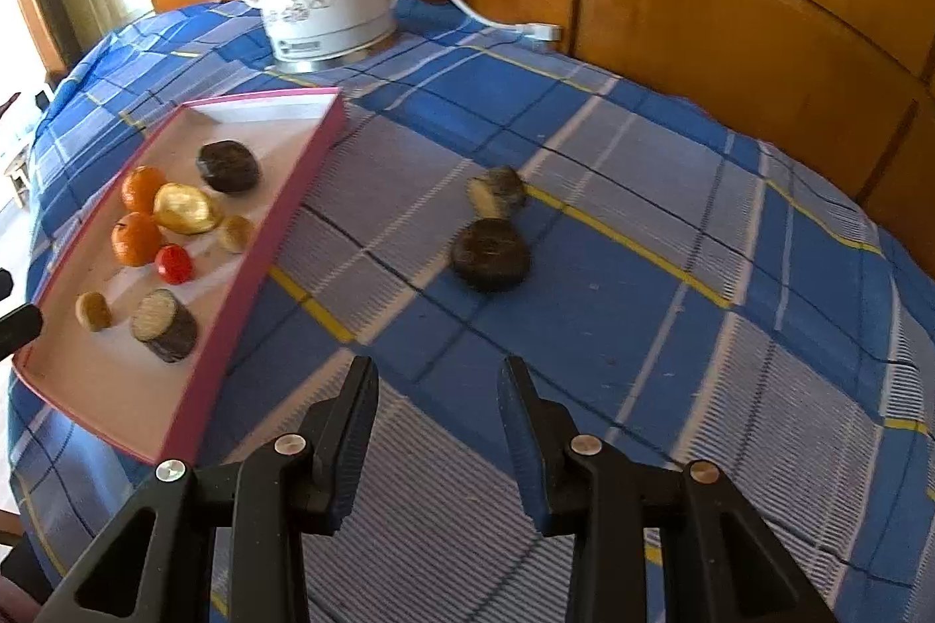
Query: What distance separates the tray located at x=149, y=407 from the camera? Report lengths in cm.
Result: About 18 cm
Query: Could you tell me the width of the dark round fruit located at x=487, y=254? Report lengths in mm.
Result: About 40 mm
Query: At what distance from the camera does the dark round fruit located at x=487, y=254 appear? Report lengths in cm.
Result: About 22 cm
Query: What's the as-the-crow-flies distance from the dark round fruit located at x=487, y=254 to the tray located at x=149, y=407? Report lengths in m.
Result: About 0.21 m
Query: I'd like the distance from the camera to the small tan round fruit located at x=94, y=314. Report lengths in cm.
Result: About 20 cm
